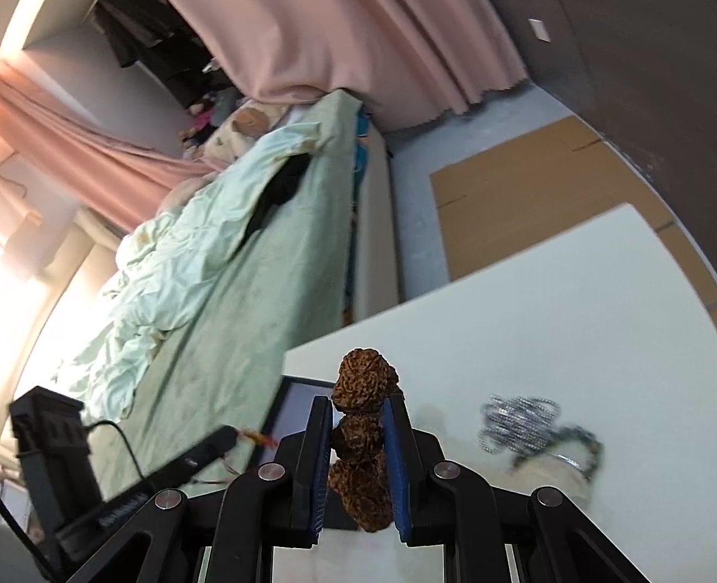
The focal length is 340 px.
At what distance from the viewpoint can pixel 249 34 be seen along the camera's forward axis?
3.677 feet

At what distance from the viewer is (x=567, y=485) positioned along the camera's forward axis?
0.545ft

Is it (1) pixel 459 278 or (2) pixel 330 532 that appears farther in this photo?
(1) pixel 459 278

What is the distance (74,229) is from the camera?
180.0cm

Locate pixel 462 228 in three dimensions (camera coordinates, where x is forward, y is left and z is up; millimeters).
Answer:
(1031, -325, 203)

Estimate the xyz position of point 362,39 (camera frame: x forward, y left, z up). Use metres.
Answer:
(1.149, -0.020, 1.067)

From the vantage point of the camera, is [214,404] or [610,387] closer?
[610,387]

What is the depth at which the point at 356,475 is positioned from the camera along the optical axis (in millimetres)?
117

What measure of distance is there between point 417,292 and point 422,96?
1.009m

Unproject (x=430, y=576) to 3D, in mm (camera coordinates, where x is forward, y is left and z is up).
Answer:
(177, -53, -202)

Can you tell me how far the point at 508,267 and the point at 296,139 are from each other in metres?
0.696

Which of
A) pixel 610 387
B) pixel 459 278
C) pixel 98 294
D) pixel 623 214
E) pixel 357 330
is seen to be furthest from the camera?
pixel 98 294

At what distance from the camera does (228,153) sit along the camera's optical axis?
1715mm

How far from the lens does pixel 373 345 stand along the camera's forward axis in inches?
13.86

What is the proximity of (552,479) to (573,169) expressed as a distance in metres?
1.023

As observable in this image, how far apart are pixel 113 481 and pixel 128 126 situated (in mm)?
2079

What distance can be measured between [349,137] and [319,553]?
3.685ft

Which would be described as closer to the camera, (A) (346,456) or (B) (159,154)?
(A) (346,456)

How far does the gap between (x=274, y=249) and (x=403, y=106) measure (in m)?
1.153

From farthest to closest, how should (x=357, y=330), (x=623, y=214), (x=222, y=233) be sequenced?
1. (x=222, y=233)
2. (x=357, y=330)
3. (x=623, y=214)

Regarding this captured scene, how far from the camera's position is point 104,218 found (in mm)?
1958

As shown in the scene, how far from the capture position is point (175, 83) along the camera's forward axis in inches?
64.58

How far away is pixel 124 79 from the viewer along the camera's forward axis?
5.535 feet
